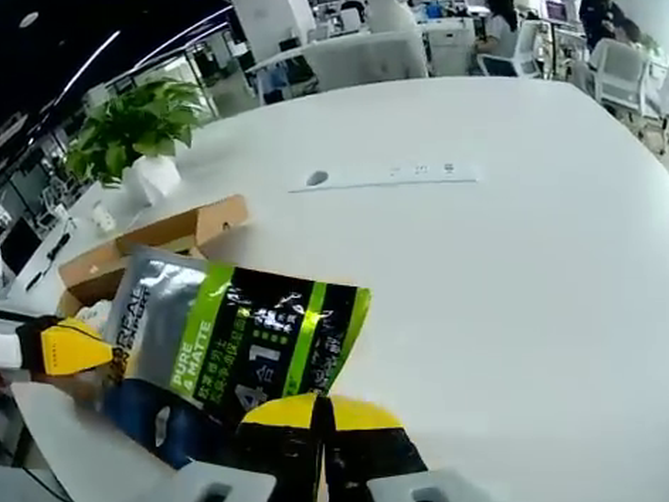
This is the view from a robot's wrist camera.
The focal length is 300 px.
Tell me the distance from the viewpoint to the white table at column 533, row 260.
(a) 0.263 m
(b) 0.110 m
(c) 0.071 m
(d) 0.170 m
a

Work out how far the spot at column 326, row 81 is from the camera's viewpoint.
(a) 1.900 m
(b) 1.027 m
b

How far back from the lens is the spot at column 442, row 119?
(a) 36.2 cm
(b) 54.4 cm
b

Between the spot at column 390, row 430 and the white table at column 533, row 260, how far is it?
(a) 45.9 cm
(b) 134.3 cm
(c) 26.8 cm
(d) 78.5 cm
c

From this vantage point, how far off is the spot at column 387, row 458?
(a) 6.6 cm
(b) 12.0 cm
a

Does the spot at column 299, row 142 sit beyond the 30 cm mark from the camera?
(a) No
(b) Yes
b

